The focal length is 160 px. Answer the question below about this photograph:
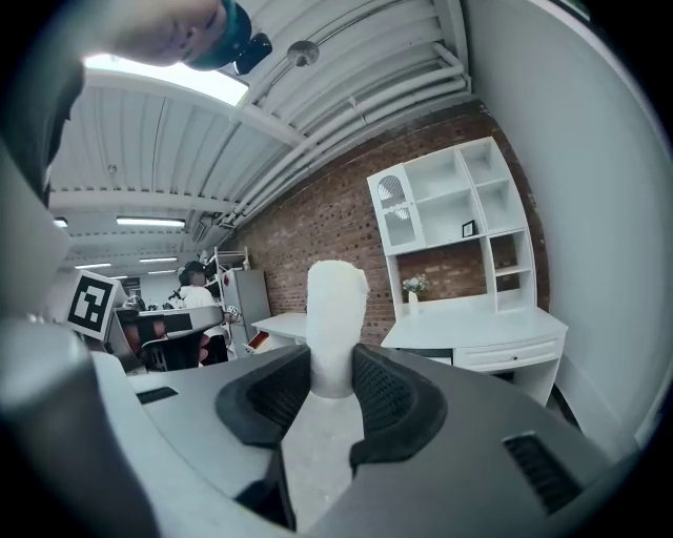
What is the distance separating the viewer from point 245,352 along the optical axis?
79.38 inches

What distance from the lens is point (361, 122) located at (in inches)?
45.48

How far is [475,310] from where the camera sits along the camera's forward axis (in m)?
0.856

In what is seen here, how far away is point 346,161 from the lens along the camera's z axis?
5.231 ft

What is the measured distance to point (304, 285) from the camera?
6.683 ft

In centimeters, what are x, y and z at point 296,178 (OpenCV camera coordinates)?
(-50.1, -110.5, 182.6)

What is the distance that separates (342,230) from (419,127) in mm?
1313

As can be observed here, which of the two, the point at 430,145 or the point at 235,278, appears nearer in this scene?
the point at 430,145

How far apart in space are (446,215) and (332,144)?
128.2 cm

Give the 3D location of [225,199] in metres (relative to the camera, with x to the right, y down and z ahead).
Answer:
(-1.995, -1.206, 2.419)

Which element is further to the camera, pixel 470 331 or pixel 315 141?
pixel 315 141

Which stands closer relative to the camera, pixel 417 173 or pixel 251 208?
pixel 417 173

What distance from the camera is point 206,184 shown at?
1.900 m

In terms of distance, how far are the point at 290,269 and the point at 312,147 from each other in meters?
1.566

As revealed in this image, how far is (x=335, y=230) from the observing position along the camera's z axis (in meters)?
1.722

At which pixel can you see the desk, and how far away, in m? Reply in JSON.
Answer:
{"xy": [472, 328], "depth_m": 0.680}

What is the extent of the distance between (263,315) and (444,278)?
2410 millimetres

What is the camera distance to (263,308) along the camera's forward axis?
232.1 cm
